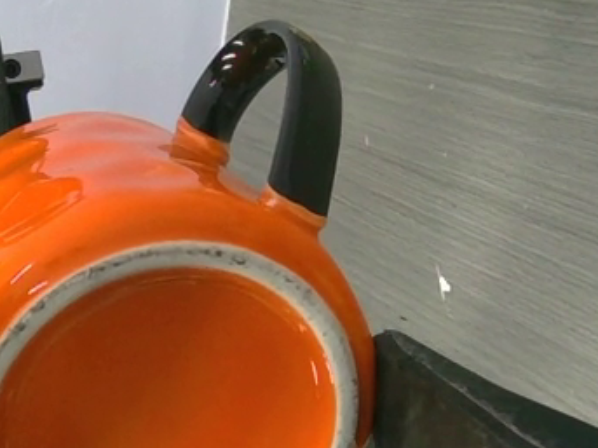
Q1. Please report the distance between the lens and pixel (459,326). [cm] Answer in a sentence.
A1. The camera sees pixel (459,326) at a depth of 49.9 cm.

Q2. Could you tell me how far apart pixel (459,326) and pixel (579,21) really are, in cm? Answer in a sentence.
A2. Pixel (459,326) and pixel (579,21) are 18.9 cm apart.

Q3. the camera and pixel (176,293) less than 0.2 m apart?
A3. Yep.

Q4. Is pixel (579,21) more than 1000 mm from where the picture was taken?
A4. Nope.

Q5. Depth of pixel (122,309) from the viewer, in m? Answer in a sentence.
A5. Pixel (122,309) sits 0.113 m from the camera.

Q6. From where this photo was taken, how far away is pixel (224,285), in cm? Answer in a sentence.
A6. Along the camera's viewing axis, pixel (224,285) is 11.8 cm out.

